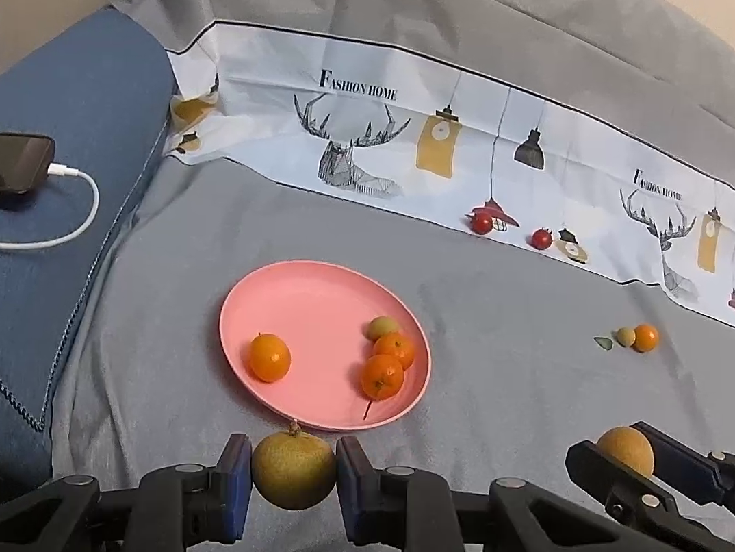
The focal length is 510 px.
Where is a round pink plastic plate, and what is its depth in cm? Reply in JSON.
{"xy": [319, 306], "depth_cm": 51.2}
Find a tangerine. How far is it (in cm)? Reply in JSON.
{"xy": [269, 355], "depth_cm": 42.6}
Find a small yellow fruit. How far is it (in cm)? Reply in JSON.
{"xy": [293, 466], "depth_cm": 13.0}
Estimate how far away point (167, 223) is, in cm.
53.4
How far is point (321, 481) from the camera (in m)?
0.131
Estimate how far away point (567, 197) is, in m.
0.770
